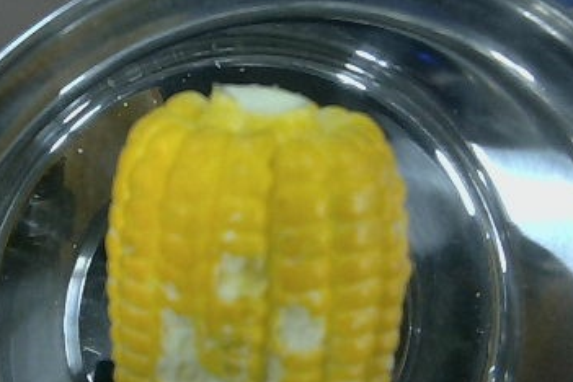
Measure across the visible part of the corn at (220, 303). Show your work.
True size ~ 5.4 cm
Edge pixels: (110, 303), (402, 303)
Size in the image = 402 - 110 = 292 px
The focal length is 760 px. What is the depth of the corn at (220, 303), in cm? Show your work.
Distance from the camera = focal length * true size / size in the image = 760 * 5.4 / 292 = 14.1 cm
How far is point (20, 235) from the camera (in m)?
0.23
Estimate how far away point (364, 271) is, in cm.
13.2
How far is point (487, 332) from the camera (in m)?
0.27
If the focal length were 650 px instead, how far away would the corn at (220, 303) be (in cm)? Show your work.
Distance from the camera = focal length * true size / size in the image = 650 * 5.4 / 292 = 12.0 cm
